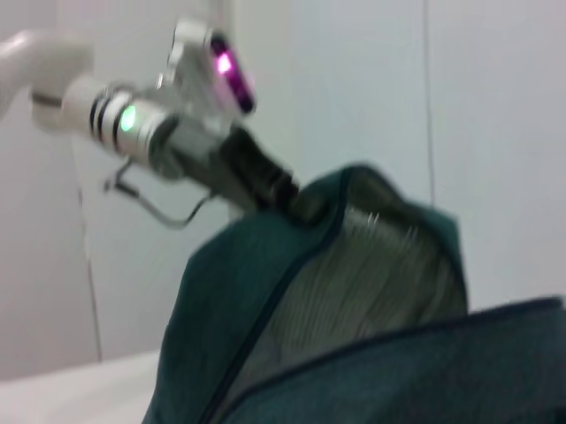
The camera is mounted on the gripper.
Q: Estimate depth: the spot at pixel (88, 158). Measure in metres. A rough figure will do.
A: Around 1.34 metres.
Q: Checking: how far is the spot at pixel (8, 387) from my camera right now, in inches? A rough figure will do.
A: I'd say 26 inches.
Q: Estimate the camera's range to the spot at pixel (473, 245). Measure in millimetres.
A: Depth: 589 millimetres.
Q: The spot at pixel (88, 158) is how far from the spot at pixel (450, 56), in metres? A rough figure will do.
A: Somewhere around 1.02 metres.
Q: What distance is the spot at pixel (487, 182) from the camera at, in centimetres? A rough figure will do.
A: Its depth is about 55 centimetres.
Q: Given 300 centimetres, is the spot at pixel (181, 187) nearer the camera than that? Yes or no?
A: yes
